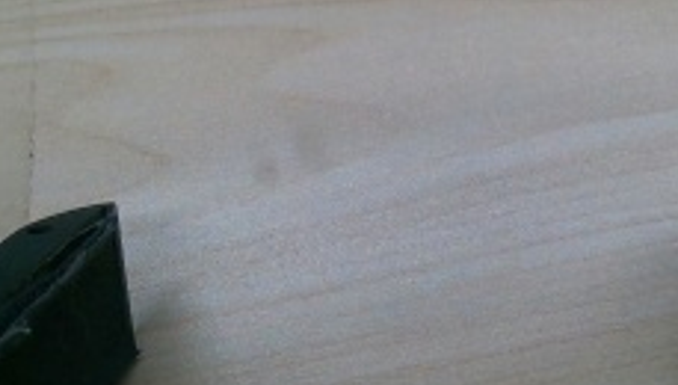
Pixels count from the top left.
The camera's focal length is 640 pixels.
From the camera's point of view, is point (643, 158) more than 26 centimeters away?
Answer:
Nope.
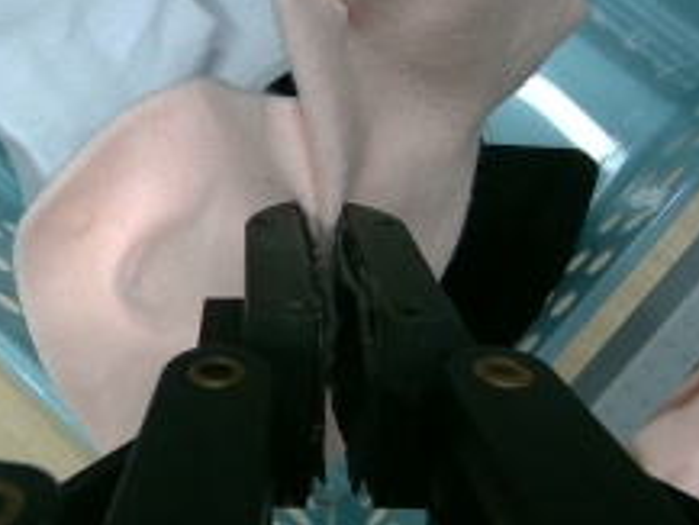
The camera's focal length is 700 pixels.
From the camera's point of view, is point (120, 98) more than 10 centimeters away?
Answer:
Yep.
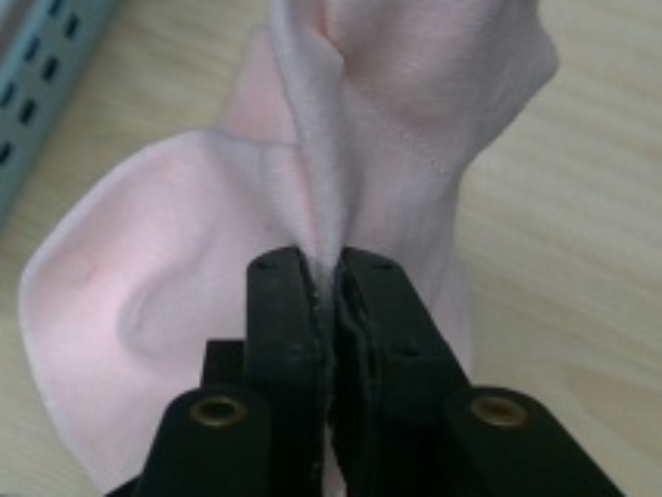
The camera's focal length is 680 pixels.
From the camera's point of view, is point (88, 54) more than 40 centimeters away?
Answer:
Nope.
